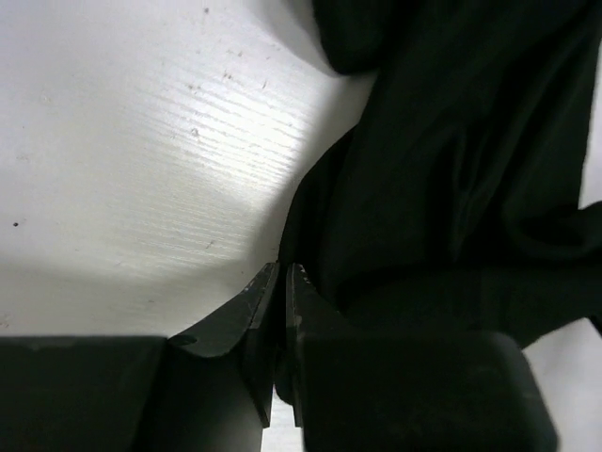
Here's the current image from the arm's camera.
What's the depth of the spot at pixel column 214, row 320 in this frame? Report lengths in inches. Roughly 3.4 inches.
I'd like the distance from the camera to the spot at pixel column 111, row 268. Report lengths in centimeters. Roughly 13.6 centimeters.
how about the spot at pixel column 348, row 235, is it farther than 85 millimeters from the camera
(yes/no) Yes.
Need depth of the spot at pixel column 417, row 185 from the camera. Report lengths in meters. Roughly 0.197 meters.
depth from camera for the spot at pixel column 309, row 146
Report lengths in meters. Roughly 0.168 meters.
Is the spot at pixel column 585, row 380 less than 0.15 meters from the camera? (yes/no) No.
